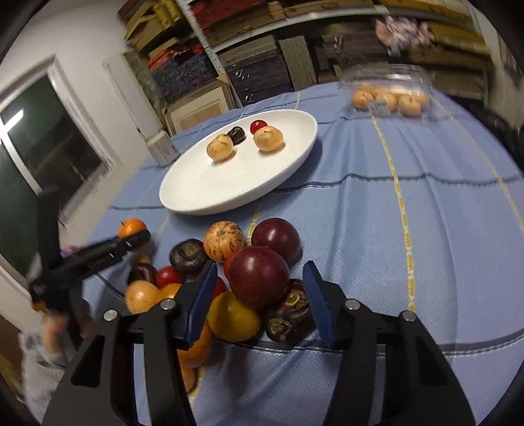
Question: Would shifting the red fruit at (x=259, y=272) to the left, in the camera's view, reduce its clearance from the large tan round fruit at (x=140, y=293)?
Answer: Yes.

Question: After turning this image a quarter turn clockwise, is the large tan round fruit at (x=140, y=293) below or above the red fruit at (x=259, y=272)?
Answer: Above.

